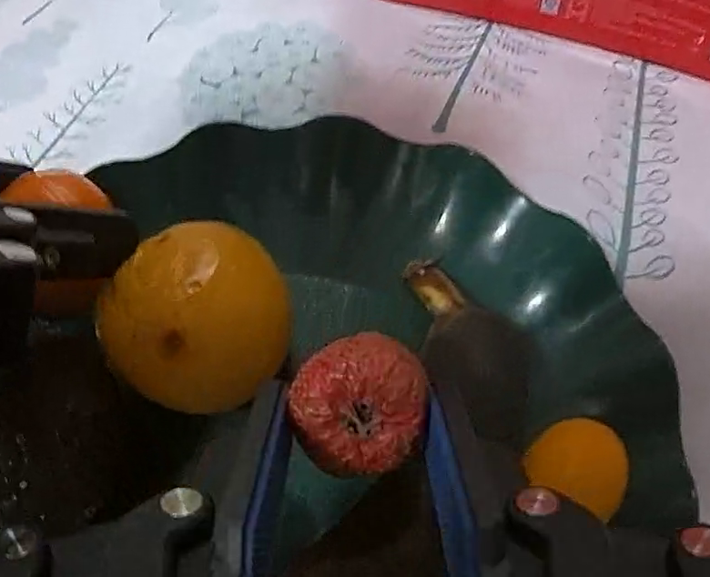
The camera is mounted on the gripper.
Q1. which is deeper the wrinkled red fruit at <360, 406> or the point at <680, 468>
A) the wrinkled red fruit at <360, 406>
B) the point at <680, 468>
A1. B

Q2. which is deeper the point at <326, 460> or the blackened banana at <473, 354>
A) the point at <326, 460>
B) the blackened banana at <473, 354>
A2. B

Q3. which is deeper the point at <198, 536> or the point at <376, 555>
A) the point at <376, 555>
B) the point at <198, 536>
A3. A

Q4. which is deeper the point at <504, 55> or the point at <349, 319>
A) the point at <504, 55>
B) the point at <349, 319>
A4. A

